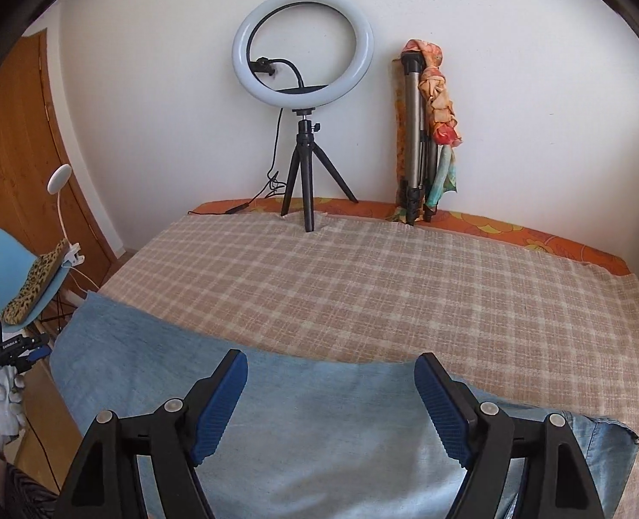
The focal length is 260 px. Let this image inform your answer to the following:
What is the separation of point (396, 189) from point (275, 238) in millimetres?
261

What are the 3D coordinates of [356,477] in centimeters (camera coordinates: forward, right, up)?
(14.8, 2.6, -16.3)

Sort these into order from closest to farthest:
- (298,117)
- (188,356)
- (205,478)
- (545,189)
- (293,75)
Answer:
(205,478), (188,356), (545,189), (293,75), (298,117)

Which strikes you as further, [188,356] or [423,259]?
[423,259]

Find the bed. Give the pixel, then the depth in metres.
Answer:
(368, 293), 0.339 metres

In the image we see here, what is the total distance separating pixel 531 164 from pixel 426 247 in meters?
0.268

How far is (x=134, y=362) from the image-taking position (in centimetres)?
29.1

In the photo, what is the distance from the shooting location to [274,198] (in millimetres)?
657

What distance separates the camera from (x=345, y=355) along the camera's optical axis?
0.272 m

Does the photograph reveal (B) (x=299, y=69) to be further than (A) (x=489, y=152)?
Yes

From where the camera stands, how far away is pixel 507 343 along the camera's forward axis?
0.236 meters

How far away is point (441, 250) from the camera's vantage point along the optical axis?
0.384 meters

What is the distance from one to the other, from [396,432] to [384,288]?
0.199m

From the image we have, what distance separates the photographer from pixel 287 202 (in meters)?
0.526

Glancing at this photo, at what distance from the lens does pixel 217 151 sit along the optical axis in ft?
2.152

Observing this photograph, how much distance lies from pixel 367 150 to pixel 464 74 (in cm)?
24.5

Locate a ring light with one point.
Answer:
(303,49)

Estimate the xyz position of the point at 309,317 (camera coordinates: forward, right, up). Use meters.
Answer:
(0.324, -0.012, -0.072)

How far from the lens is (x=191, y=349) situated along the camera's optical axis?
0.298 meters
